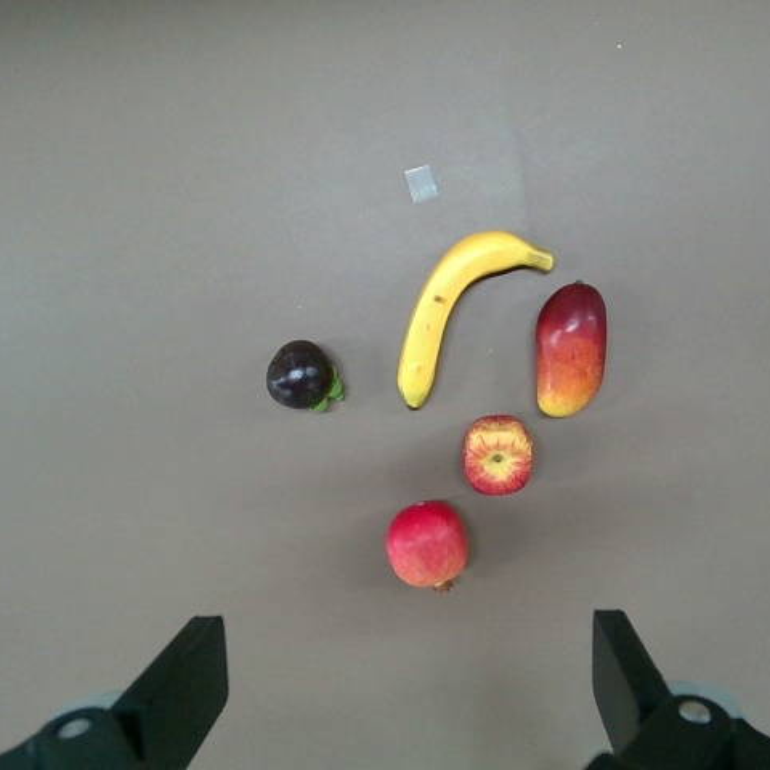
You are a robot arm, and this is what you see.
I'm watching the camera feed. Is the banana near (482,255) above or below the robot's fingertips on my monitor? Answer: above
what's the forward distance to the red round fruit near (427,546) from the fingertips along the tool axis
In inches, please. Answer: ~15.3 inches
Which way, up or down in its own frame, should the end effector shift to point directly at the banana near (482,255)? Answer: up
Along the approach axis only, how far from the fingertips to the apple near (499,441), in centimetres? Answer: ~38.7 centimetres
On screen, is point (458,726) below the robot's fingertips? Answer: yes
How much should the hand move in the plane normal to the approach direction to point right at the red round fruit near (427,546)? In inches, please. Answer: left: 0.5 inches, then down: 4.4 inches
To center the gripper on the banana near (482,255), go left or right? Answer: right
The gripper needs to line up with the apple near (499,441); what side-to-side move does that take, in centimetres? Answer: right: 5.1 centimetres
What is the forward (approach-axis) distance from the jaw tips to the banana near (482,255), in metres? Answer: ~0.401 metres
